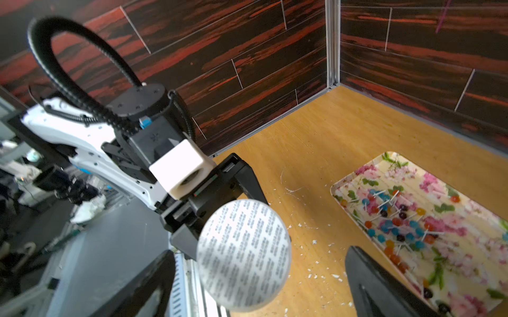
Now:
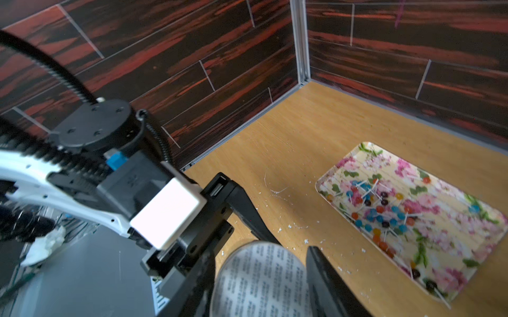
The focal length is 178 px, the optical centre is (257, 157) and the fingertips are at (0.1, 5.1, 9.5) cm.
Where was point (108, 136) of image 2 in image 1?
[145, 110]
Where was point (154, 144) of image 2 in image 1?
[179, 120]
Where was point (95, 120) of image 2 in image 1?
[138, 98]
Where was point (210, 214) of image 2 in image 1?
[220, 185]
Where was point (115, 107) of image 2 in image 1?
[154, 89]
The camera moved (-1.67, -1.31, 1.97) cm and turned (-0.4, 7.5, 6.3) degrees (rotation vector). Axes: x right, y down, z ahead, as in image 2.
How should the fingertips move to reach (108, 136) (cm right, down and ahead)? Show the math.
In image 1: (145, 110)
Lens distortion: small, but non-square pixels can throw off triangulation
Depth ~ 14.0 cm
Right of the camera ~ -11.8 cm
Down from the camera ~ -1.5 cm
Offset = (right, down, depth) - fingertips = (-11.8, -1.5, 14.0) - (0.1, 5.1, 9.5) = (-11.9, -6.6, 4.5) cm
Is that point where the fingertips would close? no
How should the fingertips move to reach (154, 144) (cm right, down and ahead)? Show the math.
In image 1: (179, 120)
Lens distortion: small, but non-square pixels can throw off triangulation
Depth ~ 16.7 cm
Right of the camera = (x - centre x) * depth / focal length = (154 - 257) * 16.7 / 178 = -9.7 cm
Down from the camera = (y - centre y) * depth / focal length = (144 - 157) * 16.7 / 178 = -1.2 cm
Offset = (right, down, depth) - fingertips = (-9.7, -1.2, 16.7) - (0.1, 5.1, 9.5) = (-9.8, -6.3, 7.2) cm
Is that point where the fingertips would close? no
